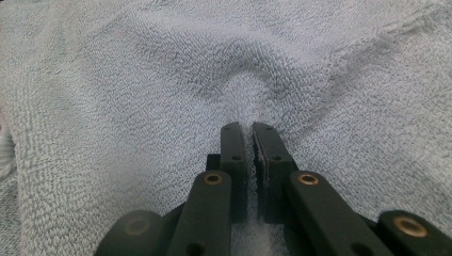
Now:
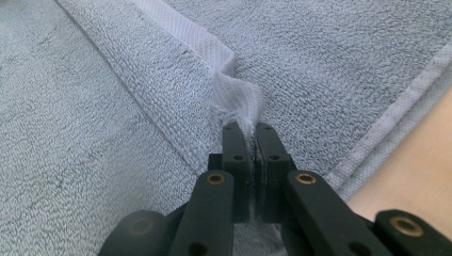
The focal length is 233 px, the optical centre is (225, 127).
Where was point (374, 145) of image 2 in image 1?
moved
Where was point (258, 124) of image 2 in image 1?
moved
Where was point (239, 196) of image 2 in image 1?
on the gripper
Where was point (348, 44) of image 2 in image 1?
out of view
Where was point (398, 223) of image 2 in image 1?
on the gripper
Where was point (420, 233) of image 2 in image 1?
on the gripper
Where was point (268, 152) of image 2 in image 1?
on the gripper
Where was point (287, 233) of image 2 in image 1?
on the gripper
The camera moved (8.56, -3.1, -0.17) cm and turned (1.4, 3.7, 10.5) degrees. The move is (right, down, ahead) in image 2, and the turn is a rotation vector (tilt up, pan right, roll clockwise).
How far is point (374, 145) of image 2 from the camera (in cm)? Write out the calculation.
Match in image 1: it moved, so can't triangulate
Estimated depth: about 9.5 cm
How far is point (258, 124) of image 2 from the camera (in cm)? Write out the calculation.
Match in image 1: it moved, so can't triangulate
Estimated depth: about 10.5 cm
